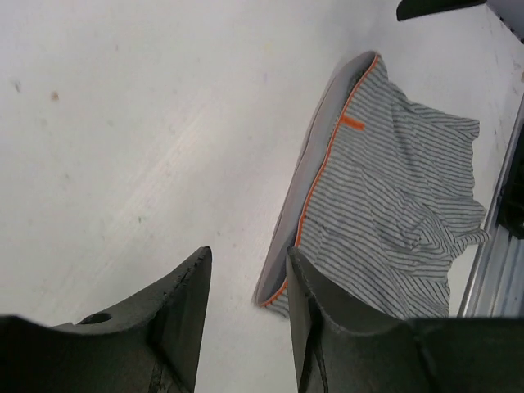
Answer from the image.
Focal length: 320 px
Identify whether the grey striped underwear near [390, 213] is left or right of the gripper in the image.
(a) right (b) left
a
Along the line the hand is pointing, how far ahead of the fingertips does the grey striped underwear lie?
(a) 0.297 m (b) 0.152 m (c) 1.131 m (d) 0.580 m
b
